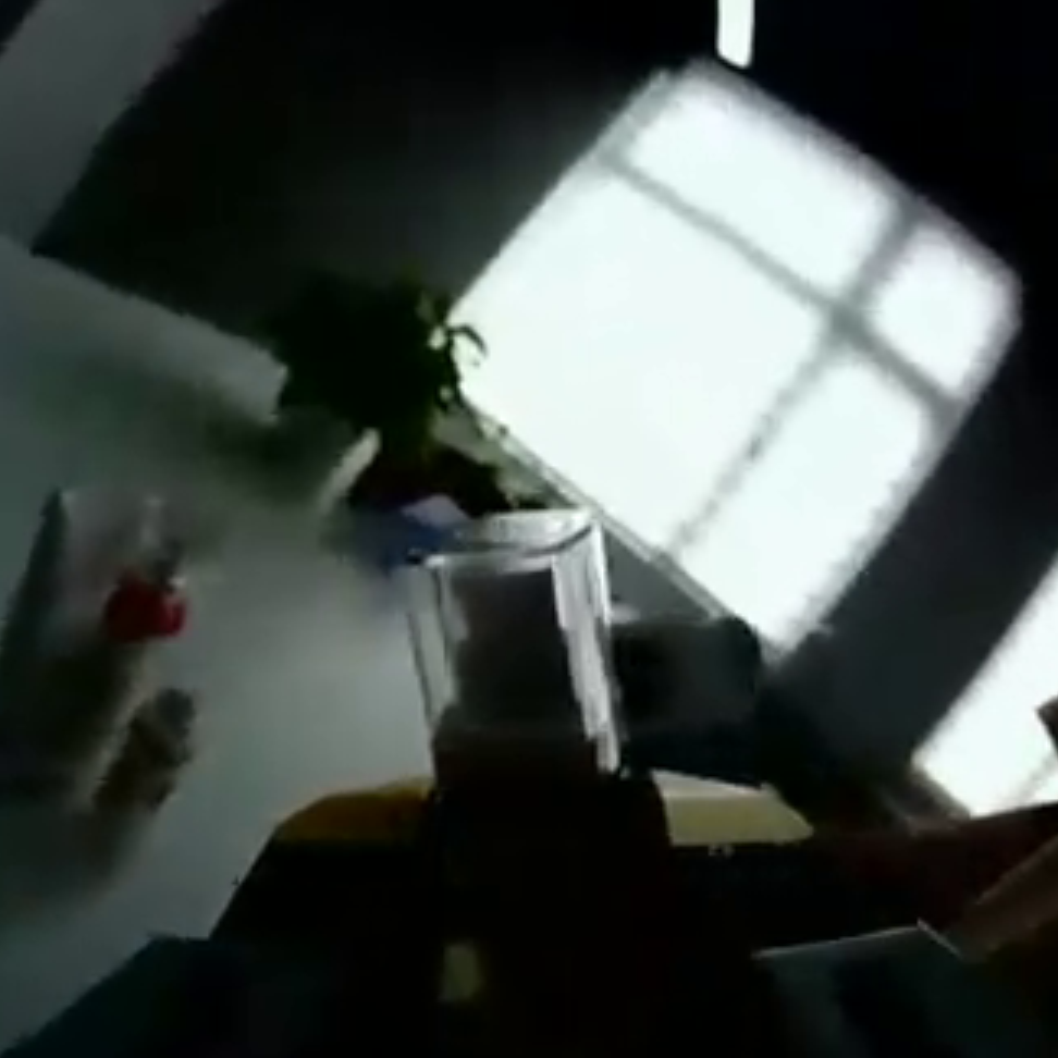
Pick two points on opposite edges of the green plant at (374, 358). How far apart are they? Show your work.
True span: about 32.1 cm
Edges: (278, 317), (461, 395)
Apparent span = sqrt((461 - 278)^2 + (395 - 317)^2) = 199 px
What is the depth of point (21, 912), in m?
0.208
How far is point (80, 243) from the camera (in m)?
2.673
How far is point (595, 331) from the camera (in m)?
2.379
